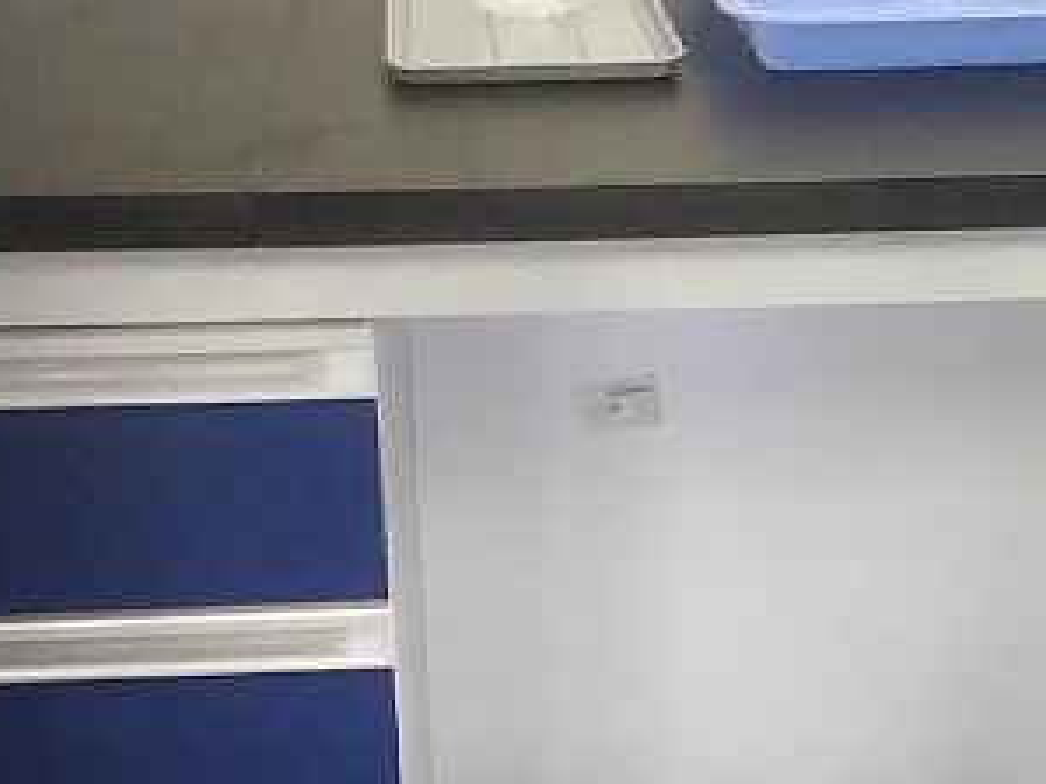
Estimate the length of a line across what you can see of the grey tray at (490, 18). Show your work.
True size ≈ 14.3 cm
Opposite edges: (389, 20), (662, 15)
Size in the image = √((662 − 389)² + (20 − 15)²) = 273 px
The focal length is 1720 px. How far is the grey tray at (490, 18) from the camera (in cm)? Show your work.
Depth = focal length × true size ÷ size in the image = 1720 × 14.3 ÷ 273 = 90.1 cm
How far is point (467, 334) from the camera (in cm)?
111.5
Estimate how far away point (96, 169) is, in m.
0.718
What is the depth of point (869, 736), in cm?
128.0
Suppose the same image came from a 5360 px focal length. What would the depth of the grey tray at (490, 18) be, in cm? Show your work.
Depth = focal length × true size ÷ size in the image = 5360 × 14.3 ÷ 273 = 280.8 cm
